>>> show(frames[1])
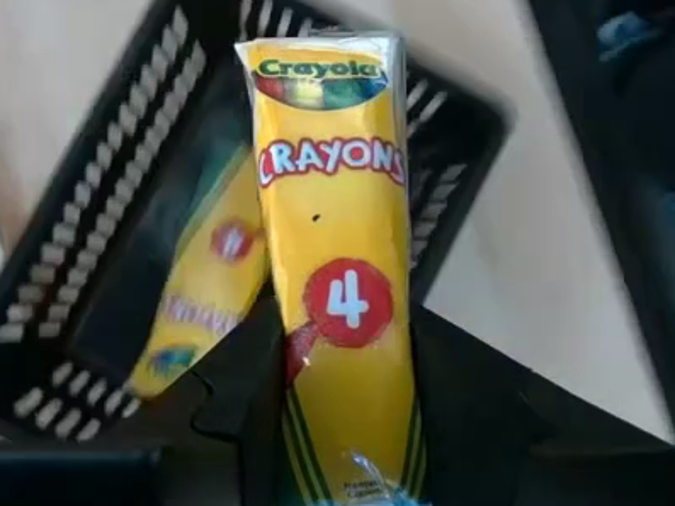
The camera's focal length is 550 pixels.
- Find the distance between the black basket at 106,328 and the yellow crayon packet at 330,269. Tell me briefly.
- About 138 mm, straight-line.
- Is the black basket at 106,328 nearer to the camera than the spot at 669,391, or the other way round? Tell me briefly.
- Should be the black basket at 106,328.
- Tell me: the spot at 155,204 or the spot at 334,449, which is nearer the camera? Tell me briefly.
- Should be the spot at 334,449.
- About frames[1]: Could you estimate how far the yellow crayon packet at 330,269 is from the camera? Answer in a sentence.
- The camera is 94 mm from the yellow crayon packet at 330,269.
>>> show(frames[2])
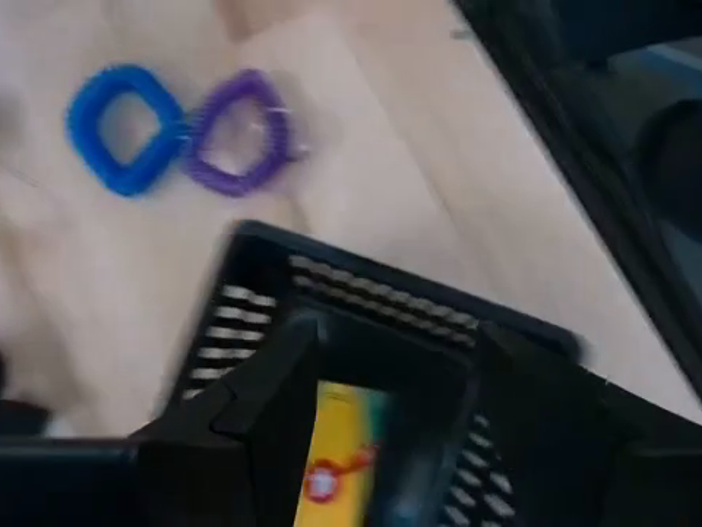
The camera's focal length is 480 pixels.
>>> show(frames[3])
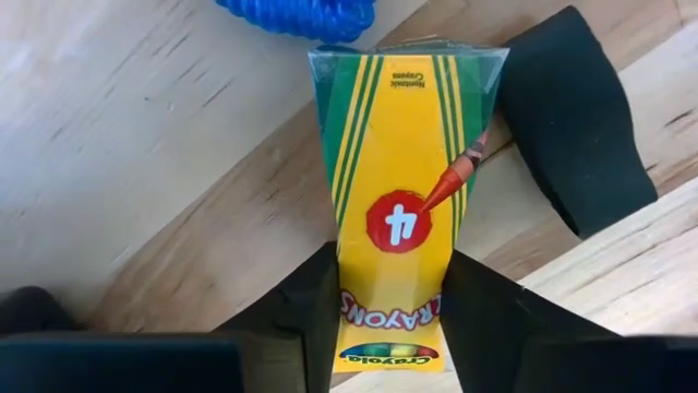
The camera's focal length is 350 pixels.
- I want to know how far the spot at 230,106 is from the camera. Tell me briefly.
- Approximately 83 mm.
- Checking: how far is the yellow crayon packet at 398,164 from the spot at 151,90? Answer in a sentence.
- My estimate is 59 mm.
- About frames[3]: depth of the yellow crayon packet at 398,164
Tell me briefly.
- About 75 mm from the camera.
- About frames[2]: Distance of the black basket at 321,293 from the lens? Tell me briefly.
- Looks like 178 mm.
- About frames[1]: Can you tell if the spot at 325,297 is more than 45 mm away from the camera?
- Yes
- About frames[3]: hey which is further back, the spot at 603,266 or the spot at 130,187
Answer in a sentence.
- That's the spot at 603,266.
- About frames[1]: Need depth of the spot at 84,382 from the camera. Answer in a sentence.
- It's roughly 185 mm from the lens.
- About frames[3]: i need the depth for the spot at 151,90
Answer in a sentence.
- It's roughly 80 mm from the lens.
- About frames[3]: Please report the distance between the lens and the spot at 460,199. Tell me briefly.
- Roughly 78 mm.
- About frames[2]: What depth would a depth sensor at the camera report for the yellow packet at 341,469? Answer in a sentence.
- It's about 168 mm away.
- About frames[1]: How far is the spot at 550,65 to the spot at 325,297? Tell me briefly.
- About 188 mm apart.
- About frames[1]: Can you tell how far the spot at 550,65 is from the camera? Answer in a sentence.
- The camera is 234 mm from the spot at 550,65.
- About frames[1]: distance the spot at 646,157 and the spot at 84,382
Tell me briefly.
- Looks like 250 mm.
